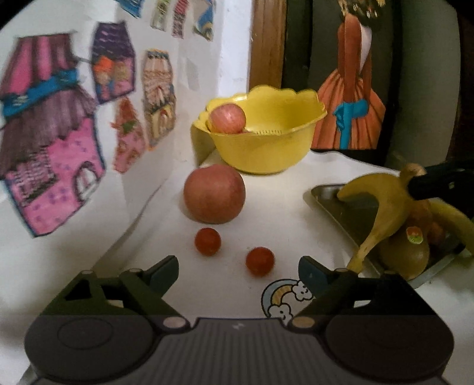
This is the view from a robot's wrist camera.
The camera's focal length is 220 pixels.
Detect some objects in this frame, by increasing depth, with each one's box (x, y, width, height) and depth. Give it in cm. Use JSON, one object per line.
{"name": "red cherry tomato", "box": [246, 247, 29, 30], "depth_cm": 17.2}
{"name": "yellow banana", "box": [337, 173, 77, 101], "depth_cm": 17.4}
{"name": "red cherry tomato", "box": [194, 228, 27, 28], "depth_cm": 19.2}
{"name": "large red round fruit", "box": [183, 164, 63, 60], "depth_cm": 21.6}
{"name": "metal tray", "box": [311, 184, 149, 104], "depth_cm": 26.5}
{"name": "large red round fruit", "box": [209, 103, 37, 31], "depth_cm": 32.7}
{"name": "yellow plastic colander", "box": [193, 86, 134, 88], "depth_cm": 43.3}

